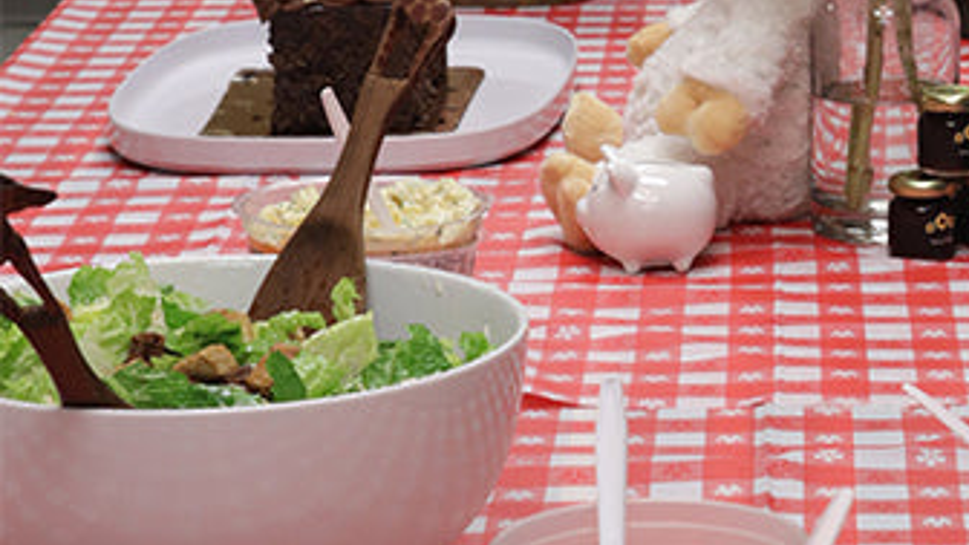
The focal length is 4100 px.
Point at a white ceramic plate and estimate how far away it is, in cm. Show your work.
Pixel: (243, 44)
Edges: (111, 119), (566, 85)
Size in the image = √((566 − 111)² + (119 − 85)²) = 456 px
Actual size ≈ 34.0 cm
Depth = focal length × actual size ÷ size in the image = 4100 × 34.0 ÷ 456 = 305.7 cm
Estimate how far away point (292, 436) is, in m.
2.032
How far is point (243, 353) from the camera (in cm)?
216.3
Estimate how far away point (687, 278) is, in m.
2.678
